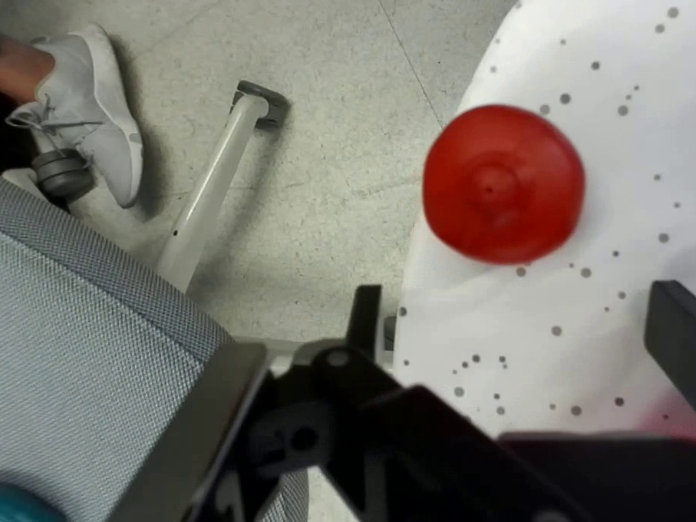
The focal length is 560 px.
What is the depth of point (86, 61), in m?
0.719
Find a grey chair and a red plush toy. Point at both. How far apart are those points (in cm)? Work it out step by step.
Grey chair: at (87, 338), depth: about 30.7 cm
Red plush toy: at (503, 184), depth: about 14.0 cm
Offset in the image plane: about 21.3 cm
Depth offset = 30.7 - 14.0 = 16.7 cm
Total distance = sqrt(offset in the image plane^2 + depth offset^2) = sqrt(21.3^2 + 16.7^2) = 27.1 cm
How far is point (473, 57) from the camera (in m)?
0.681
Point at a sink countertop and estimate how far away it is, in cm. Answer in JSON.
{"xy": [587, 69], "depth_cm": 16.2}
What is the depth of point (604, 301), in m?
0.171
